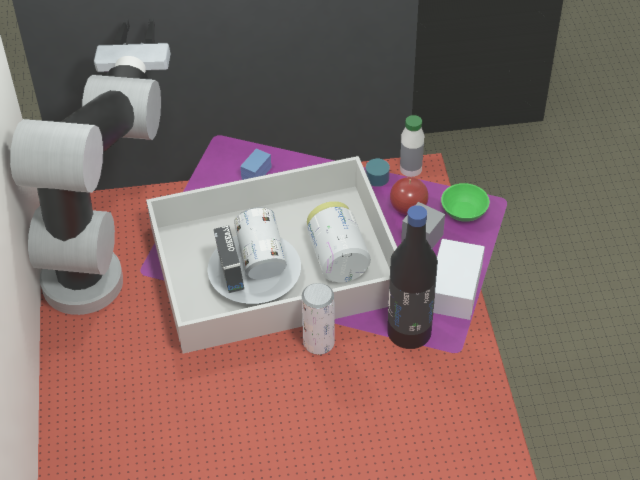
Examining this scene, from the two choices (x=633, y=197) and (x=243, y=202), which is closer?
(x=243, y=202)

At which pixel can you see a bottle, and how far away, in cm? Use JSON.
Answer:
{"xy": [412, 147], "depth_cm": 229.6}

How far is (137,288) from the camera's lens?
85.85 inches

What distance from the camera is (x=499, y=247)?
130.99 inches

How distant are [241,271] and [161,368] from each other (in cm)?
24.1

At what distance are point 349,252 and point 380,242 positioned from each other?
0.125 m

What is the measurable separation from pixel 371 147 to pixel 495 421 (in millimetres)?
979

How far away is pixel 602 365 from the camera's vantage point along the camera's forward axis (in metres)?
3.064

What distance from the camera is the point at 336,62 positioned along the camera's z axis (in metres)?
2.605

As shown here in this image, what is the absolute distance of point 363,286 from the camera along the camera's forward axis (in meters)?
2.084

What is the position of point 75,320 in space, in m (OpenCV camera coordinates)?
(-0.425, 0.140, 2.135)

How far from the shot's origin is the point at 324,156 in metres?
2.809

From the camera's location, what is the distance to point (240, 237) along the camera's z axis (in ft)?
7.080

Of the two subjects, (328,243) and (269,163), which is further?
(269,163)

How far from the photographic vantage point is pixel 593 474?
2860mm

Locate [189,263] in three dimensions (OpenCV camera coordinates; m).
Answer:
(-0.235, 0.042, 2.213)

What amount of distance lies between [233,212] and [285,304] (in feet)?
0.987

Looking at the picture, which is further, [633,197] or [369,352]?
[633,197]
